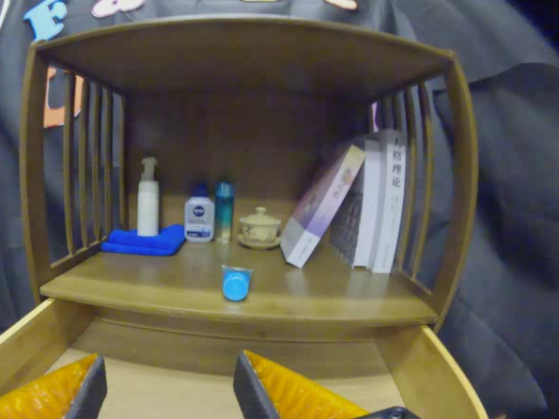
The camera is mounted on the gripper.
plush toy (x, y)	plush toy not found
distance camera to pixel (380, 153)	0.501 m
pixel (319, 293) z-depth	0.398 m
the white pump bottle distance from viewpoint	0.576 m
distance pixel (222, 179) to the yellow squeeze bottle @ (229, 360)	not in this picture
pixel of the wooden cabinet	(243, 66)
lens-to-folded blue cloth distance	0.494 m
the saucer camera depth	0.583 m
